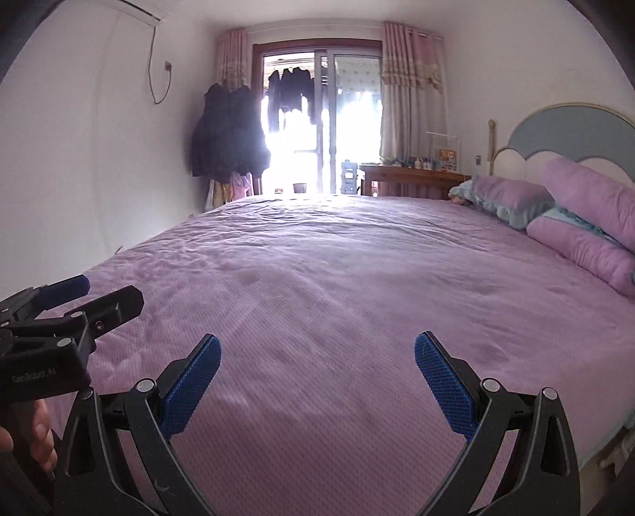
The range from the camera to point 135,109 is 108.0 cm.
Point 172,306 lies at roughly 31.9 cm from the camera.
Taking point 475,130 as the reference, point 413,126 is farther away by 51.1 cm.
